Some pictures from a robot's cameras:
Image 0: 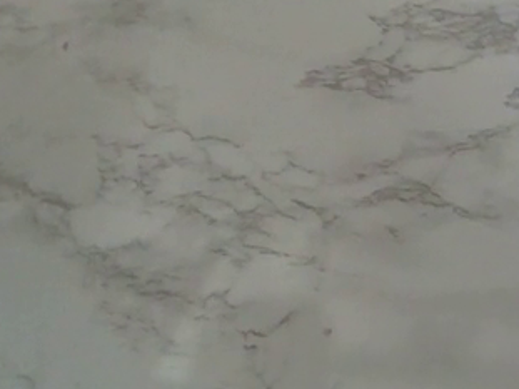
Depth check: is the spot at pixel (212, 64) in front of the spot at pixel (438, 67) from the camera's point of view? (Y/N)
N

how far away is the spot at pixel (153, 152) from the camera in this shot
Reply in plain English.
It's about 0.409 meters away.

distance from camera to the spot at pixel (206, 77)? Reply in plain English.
The camera is 0.417 meters from the spot at pixel (206, 77).

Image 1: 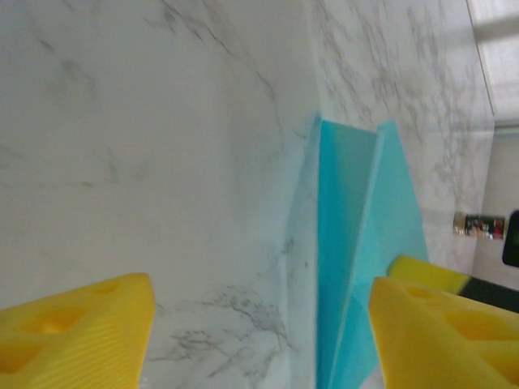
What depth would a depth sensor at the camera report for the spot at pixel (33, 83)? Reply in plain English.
It's 0.101 meters away.

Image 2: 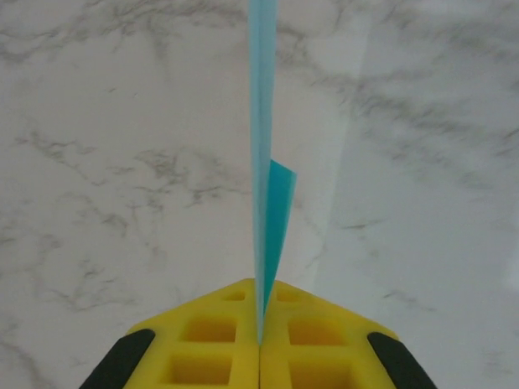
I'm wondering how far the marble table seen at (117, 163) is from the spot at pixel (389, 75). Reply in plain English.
approx 0.200 meters

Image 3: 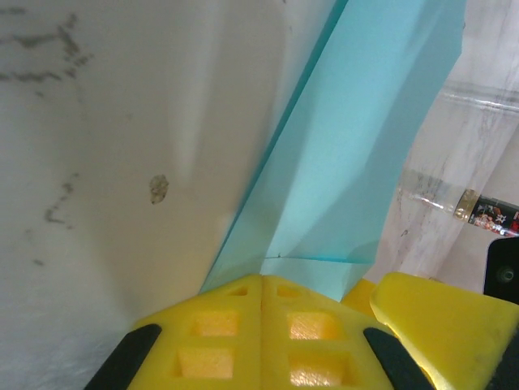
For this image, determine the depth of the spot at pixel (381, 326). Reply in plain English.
Somewhere near 0.063 meters.

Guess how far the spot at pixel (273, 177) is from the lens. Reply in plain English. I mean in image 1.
Looks like 0.188 meters.

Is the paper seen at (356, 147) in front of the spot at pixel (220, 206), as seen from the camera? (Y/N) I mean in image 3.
N

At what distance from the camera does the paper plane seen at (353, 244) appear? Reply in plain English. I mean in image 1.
Approximately 0.186 meters.

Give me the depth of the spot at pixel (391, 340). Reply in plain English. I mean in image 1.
Around 0.080 meters.

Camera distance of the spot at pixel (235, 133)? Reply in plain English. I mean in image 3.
It's roughly 0.063 meters from the lens.

